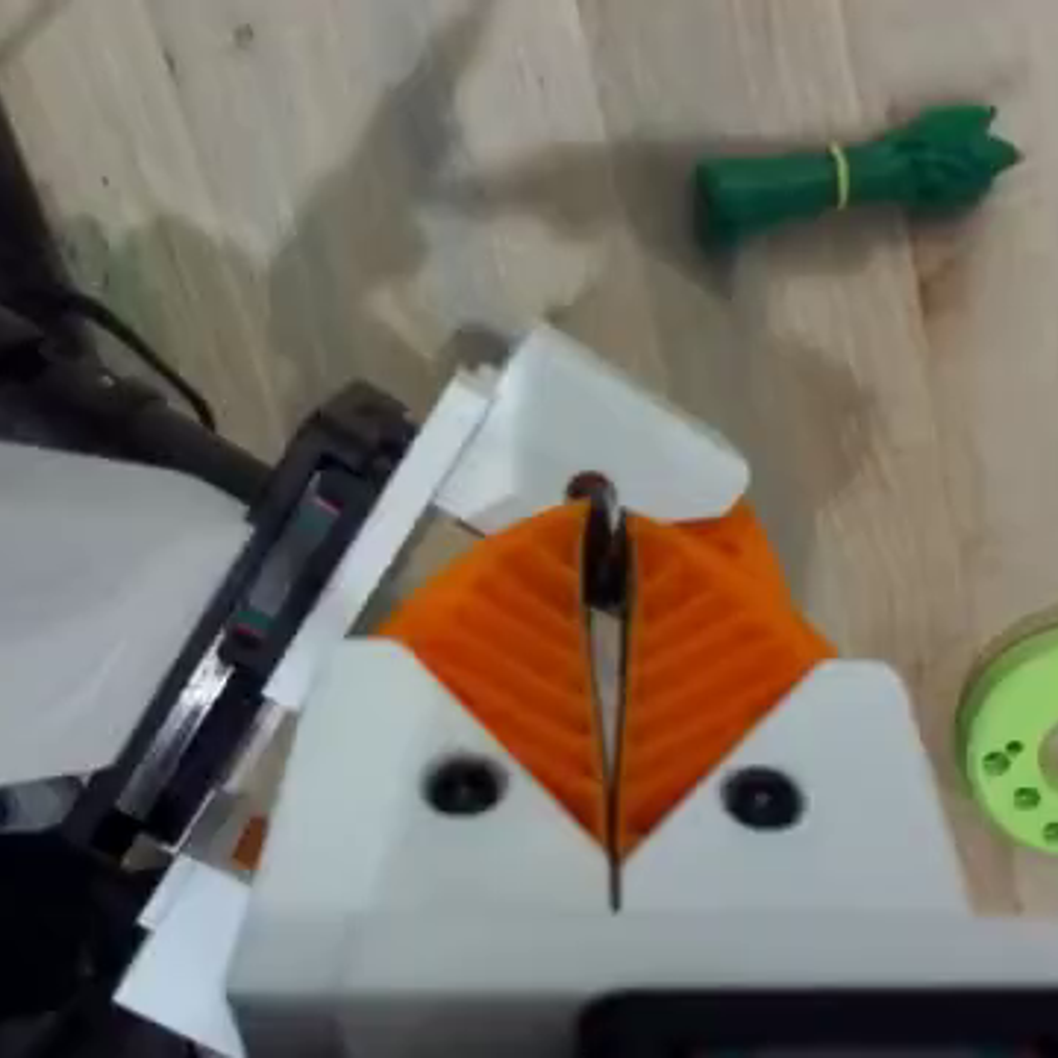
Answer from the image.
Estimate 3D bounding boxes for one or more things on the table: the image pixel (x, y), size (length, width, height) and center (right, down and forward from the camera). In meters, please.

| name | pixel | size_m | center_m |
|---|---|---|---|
| green rubber-banded bundle | [944, 160] | [0.098, 0.032, 0.030] | [0.102, -0.112, 0.341] |

